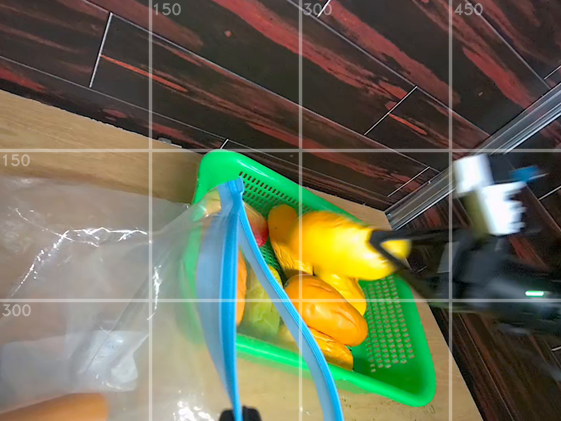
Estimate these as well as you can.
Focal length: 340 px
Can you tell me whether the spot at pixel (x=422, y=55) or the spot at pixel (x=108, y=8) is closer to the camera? the spot at pixel (x=108, y=8)
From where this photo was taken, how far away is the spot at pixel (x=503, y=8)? ~543 mm
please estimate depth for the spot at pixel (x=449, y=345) ~773 mm
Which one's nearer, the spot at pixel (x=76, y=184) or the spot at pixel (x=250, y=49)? the spot at pixel (x=76, y=184)
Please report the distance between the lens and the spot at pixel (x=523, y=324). ~308 mm
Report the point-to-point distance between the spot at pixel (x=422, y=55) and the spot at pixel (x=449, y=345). ~546 mm
